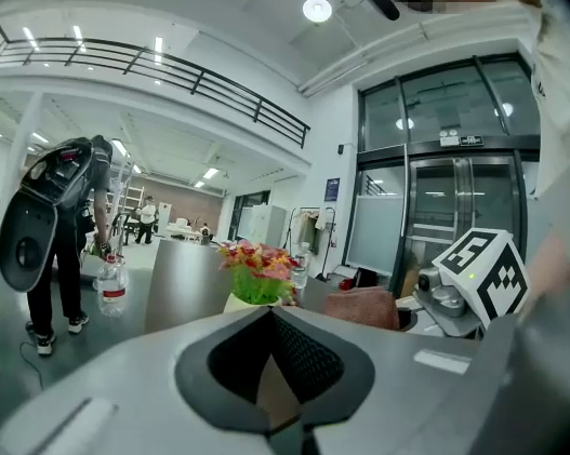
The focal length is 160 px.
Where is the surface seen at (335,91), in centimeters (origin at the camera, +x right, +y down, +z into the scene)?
(129.6, -331.6, 326.5)

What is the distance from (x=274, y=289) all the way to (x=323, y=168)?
3.359m

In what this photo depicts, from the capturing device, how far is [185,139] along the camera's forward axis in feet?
9.779

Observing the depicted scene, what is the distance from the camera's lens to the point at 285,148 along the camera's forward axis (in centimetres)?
310.6

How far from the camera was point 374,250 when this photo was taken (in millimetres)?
2559

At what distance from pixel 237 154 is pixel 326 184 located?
2.197m

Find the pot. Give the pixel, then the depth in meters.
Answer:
(249, 302), 0.299 meters

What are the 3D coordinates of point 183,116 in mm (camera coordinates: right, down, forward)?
(-1529, -1736, 1953)

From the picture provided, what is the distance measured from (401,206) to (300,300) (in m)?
2.611

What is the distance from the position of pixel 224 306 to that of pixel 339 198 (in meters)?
2.837

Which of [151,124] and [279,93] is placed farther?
[279,93]

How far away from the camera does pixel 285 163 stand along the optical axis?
3214mm

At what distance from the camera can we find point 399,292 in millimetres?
2120

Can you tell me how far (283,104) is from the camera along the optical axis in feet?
10.941

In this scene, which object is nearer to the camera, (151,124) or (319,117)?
(151,124)

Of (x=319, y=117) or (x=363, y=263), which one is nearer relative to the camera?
(x=363, y=263)

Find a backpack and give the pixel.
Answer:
(25, 221)

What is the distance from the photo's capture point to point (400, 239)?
2.186 m

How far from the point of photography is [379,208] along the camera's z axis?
103.28 inches
